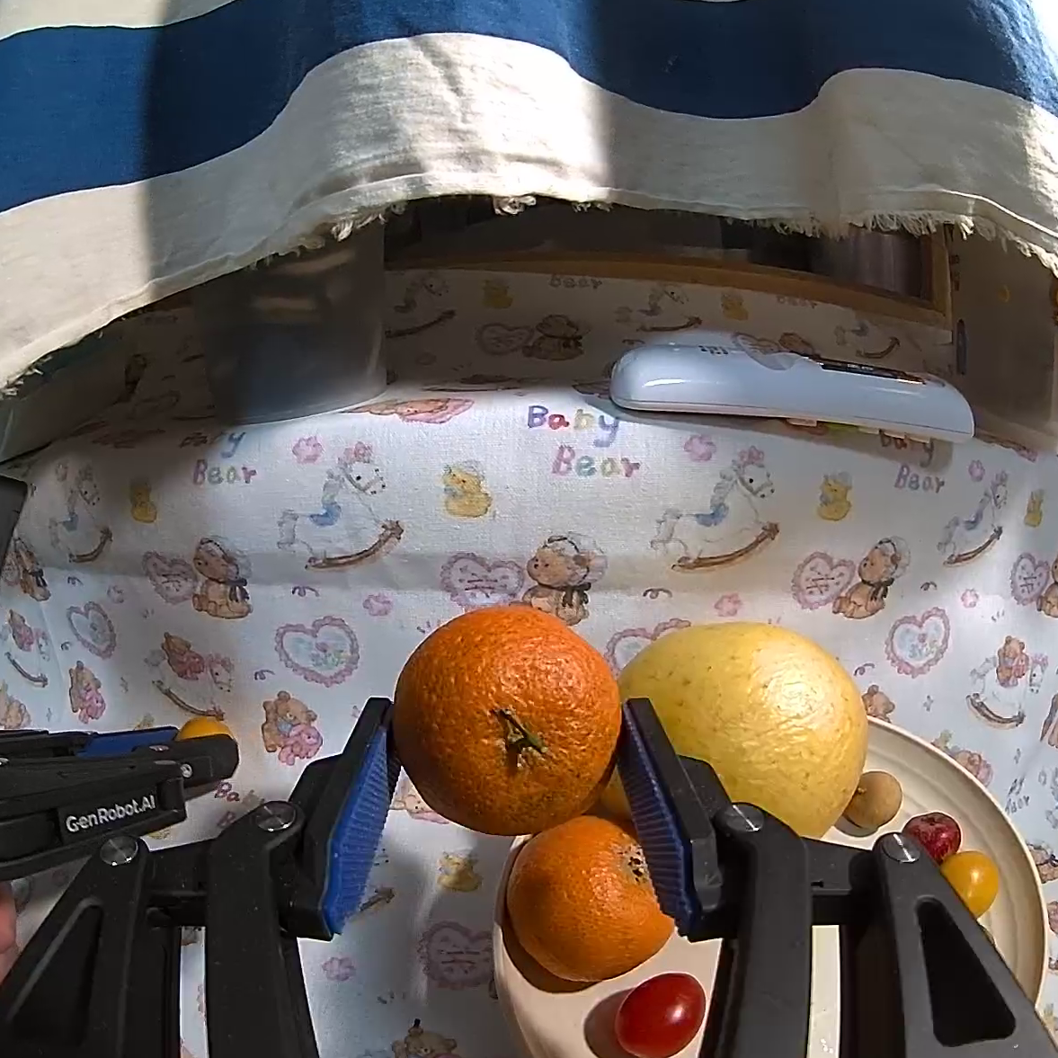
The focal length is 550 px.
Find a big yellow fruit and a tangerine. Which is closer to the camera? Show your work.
Big yellow fruit: pixel (756, 701), depth ≈ 13.0 cm
Tangerine: pixel (506, 709), depth ≈ 10.1 cm
Comparison: 10.1 < 13.0
Closer to the camera: tangerine
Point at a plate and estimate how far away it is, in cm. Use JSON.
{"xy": [561, 1022], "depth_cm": 11.6}
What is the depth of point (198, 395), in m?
0.258
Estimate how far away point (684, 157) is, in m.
0.168
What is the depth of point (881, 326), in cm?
25.4
